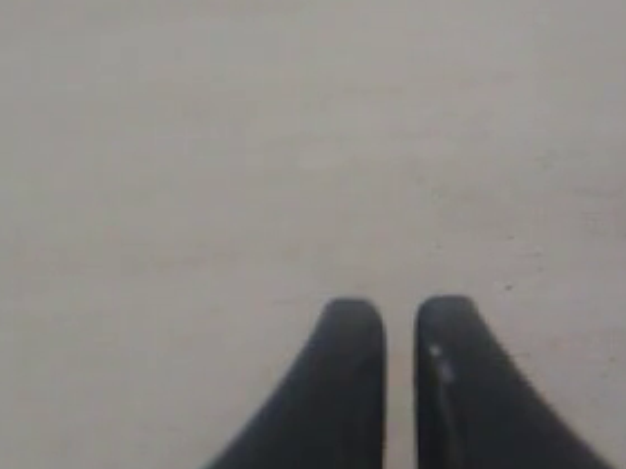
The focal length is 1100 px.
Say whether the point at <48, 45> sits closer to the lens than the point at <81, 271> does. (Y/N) N
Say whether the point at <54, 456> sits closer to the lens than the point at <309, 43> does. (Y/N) Y
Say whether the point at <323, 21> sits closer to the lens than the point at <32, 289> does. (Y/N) N
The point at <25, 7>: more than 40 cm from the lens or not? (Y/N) Y
